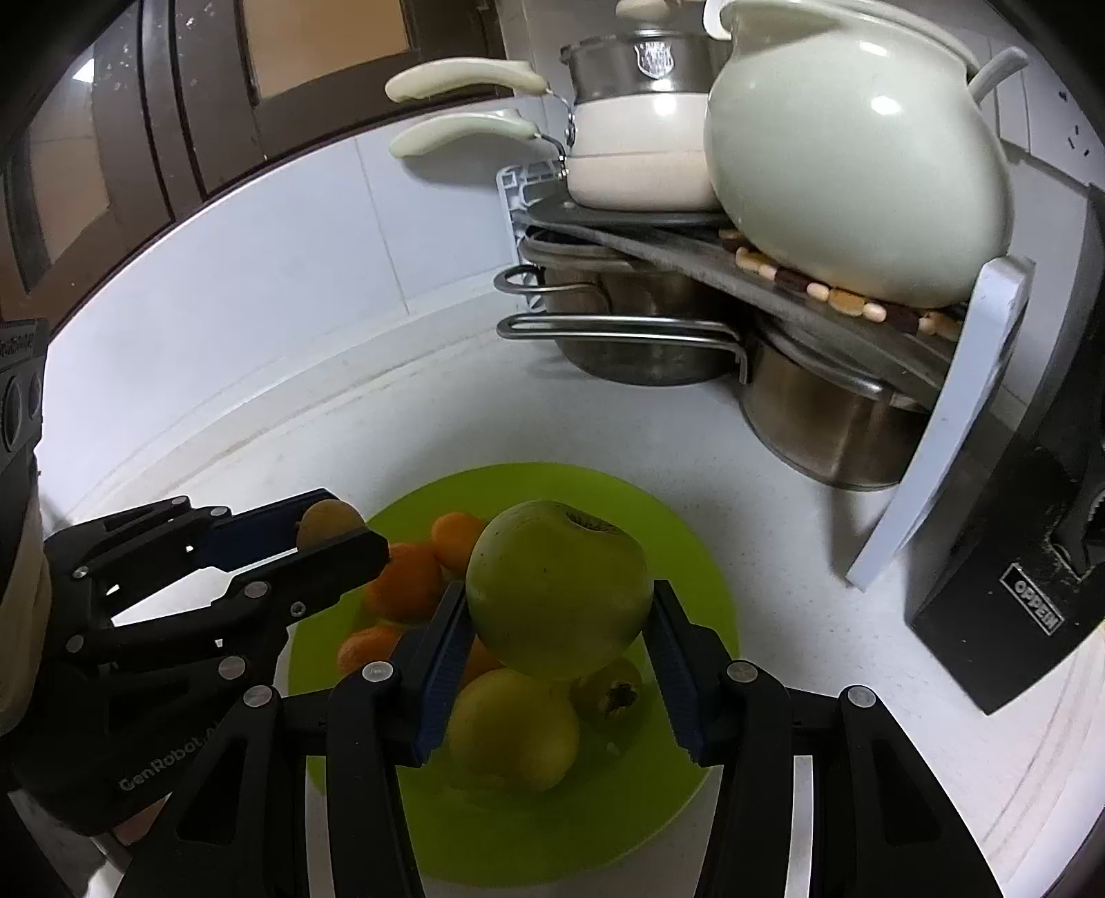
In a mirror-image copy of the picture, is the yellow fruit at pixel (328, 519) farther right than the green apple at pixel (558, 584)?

Yes.

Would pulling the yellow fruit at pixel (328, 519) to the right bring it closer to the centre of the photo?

Yes.

